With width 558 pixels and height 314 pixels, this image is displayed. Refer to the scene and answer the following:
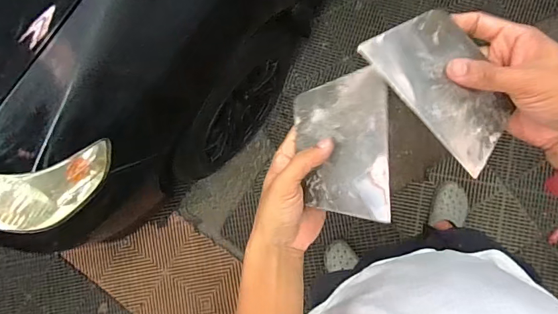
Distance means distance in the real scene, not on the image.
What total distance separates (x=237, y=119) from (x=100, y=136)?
20.86 inches

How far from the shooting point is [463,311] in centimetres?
34.8

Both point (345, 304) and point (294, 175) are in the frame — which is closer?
point (294, 175)

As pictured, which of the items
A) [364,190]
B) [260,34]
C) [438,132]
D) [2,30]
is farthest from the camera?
[2,30]

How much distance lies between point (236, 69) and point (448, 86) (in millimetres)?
773

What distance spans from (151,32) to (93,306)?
1.205 meters

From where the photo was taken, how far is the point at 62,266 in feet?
5.091

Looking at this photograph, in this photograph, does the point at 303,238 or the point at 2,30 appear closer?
the point at 303,238

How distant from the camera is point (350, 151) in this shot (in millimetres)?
385

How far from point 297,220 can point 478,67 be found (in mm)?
213

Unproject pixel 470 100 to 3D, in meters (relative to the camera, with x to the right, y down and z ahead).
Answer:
(0.169, -0.050, 0.352)

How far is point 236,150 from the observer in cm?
146.3

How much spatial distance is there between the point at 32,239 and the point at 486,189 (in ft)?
4.708

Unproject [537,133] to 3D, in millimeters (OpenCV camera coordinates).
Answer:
(229, -21, 354)

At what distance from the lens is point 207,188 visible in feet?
5.052

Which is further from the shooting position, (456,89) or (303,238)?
(303,238)

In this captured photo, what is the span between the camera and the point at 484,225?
4.666ft

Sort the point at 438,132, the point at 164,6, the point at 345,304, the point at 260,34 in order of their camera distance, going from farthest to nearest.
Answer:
the point at 260,34
the point at 164,6
the point at 345,304
the point at 438,132

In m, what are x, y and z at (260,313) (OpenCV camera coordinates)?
(-0.018, 0.159, 0.405)

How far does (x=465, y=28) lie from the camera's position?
1.206 ft

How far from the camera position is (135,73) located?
2.637ft

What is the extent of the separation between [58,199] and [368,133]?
0.791 meters

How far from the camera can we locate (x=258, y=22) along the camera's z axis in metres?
1.014
